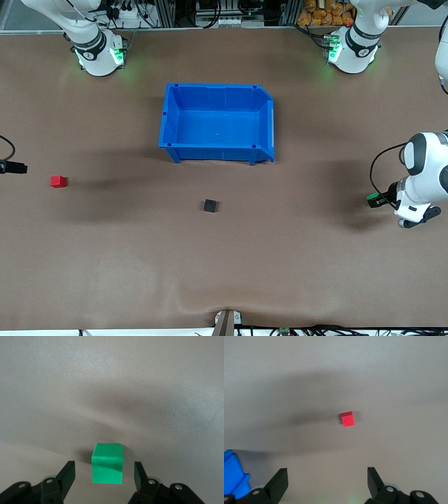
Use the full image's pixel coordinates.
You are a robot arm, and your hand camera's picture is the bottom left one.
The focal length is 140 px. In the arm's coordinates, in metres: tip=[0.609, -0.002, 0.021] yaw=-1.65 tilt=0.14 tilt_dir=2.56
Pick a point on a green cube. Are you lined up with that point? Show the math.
Green cube: pixel (107, 462)
Where the gripper would land: (104, 472)
Gap right in the image ≈ 0.007 m
Gap up in the image ≈ 0.026 m
Image right, in the arm's axes = (cos(yaw), sin(yaw)) = (cos(-1.65), sin(-1.65)) = (-0.079, -0.997)
Image up, in the arm's axes = (-sin(yaw), cos(yaw)) = (0.997, -0.079)
Move = gap right * image right + gap up * image up = 0.007 * (-0.079, -0.997) + 0.026 * (0.997, -0.079) = (0.025, -0.009) m
Target = tip + move = (0.609, -0.002) + (0.025, -0.009) = (0.634, -0.011) m
Distance to move = sqrt(0.025^2 + (-0.009)^2) = 0.027 m
Lined up (within 0.02 m)? 0.027 >= 0.02, so no
